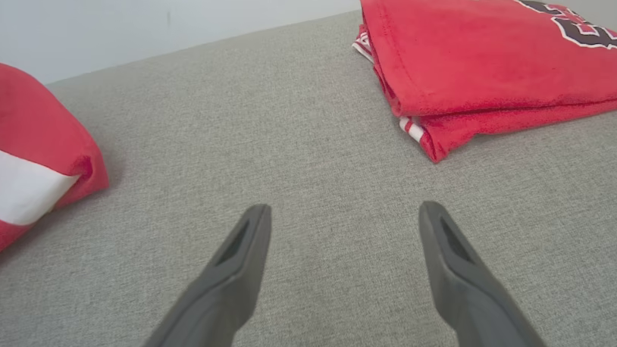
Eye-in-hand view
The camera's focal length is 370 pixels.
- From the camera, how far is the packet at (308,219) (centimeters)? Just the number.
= No packet in view
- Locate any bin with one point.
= Not in view
